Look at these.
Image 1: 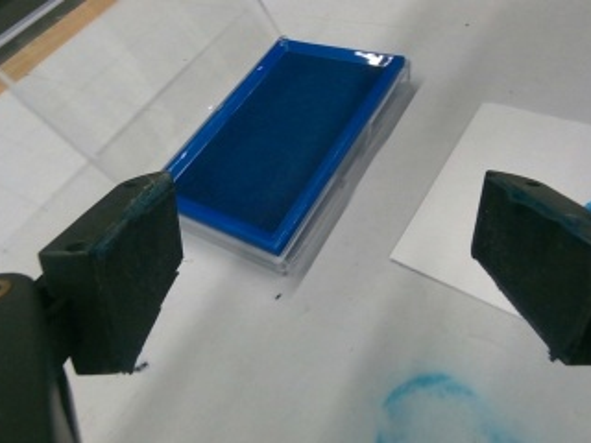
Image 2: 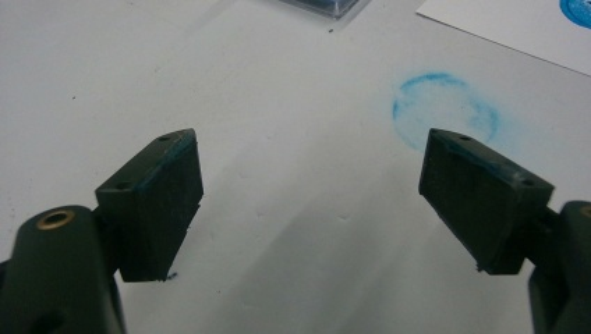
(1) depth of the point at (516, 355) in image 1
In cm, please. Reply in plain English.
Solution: It's 13.8 centimeters away.
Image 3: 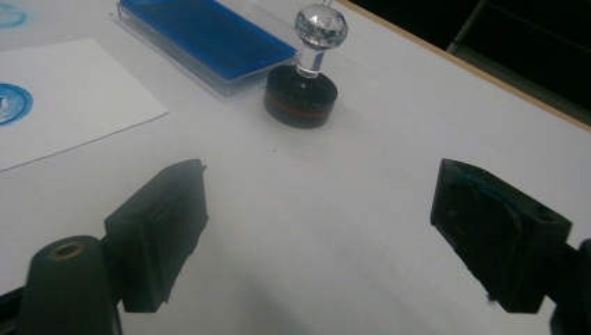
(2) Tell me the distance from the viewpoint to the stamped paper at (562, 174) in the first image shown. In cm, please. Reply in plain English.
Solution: The stamped paper at (562, 174) in the first image shown sits about 17.3 centimeters away.
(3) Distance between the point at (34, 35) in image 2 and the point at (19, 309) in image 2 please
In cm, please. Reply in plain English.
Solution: My estimate is 28.0 centimeters.
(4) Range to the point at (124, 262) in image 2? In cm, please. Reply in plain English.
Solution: Somewhere near 7.3 centimeters.
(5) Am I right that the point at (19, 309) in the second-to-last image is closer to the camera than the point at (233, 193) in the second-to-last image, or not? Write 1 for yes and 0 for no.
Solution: 1
